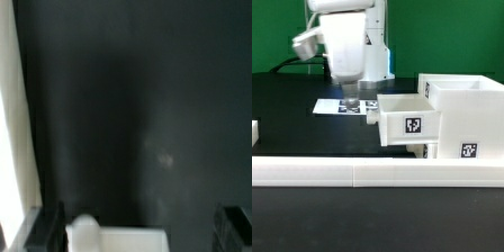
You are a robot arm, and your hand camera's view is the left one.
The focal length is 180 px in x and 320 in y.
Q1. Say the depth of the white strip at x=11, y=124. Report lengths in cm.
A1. approx. 13 centimetres

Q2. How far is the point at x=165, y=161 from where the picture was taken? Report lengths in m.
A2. approx. 0.18 metres

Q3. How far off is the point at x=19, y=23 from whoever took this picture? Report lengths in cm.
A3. approx. 14 centimetres

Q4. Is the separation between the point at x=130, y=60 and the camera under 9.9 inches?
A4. yes

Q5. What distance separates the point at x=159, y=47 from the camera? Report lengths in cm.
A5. approx. 15 centimetres

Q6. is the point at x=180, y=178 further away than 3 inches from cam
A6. yes

